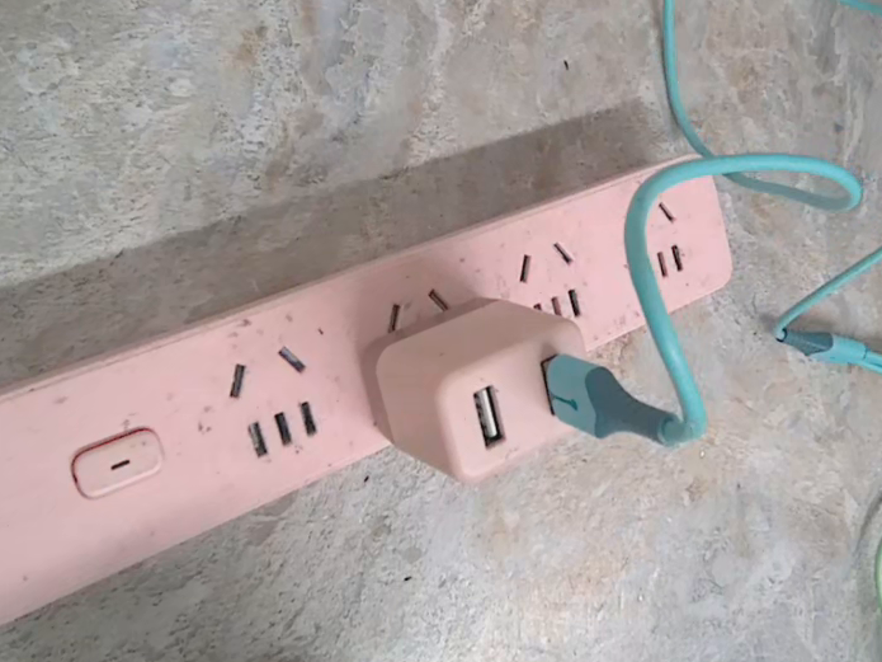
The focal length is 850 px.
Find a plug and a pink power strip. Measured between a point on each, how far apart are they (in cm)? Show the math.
Plug: pixel (463, 397), depth ≈ 17.9 cm
Pink power strip: pixel (108, 460), depth ≈ 18.4 cm
Difference in the image plane ≈ 7.8 cm
Depth difference = 18.4 − 17.9 = 0.5 cm
Straight-line distance = √(difference in the image plane² + depth difference²) = √(7.8² + 0.5²) = 7.8 cm
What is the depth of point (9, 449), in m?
0.177
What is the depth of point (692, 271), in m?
0.273
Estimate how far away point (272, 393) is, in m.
0.204
